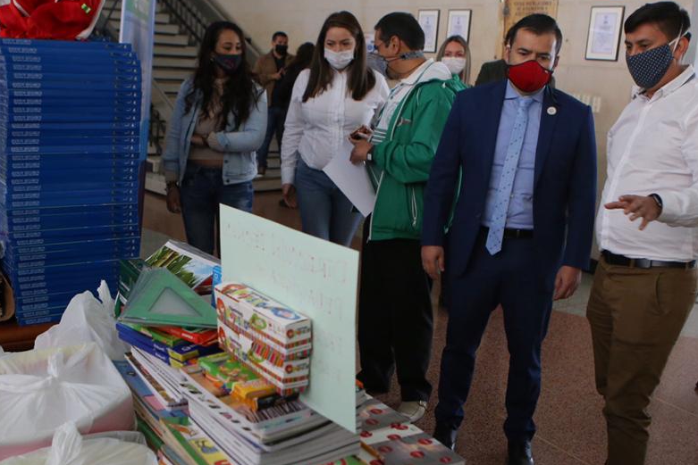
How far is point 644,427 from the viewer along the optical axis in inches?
78.5

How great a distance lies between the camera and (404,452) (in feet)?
3.44

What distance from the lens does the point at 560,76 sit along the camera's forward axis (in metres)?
5.70

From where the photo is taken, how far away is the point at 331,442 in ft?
3.16

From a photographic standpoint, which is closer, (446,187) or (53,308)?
(53,308)

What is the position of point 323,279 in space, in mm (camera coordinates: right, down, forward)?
(-33, 62, 920)

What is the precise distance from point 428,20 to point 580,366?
418 cm

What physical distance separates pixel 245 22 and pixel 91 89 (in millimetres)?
8313

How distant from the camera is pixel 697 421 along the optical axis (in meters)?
3.11

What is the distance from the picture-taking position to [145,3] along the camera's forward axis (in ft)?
7.85

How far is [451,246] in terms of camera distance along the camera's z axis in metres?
2.37

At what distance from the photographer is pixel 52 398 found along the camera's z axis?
1077 millimetres

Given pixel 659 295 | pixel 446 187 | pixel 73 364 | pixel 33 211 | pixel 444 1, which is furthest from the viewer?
pixel 444 1

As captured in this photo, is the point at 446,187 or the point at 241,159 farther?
the point at 241,159

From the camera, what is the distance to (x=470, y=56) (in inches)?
251

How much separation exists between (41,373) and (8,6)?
3.31ft

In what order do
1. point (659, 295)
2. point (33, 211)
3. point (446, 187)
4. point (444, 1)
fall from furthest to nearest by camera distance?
point (444, 1), point (446, 187), point (659, 295), point (33, 211)

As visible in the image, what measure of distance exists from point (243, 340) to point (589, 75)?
5.11 meters

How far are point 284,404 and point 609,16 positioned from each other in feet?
17.0

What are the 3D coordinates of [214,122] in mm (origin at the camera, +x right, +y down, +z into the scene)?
(-639, -517, 3369)

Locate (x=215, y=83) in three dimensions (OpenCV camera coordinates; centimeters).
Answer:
(-63, -70, 339)

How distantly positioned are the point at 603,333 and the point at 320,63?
180cm

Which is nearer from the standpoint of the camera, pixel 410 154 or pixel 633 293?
pixel 633 293
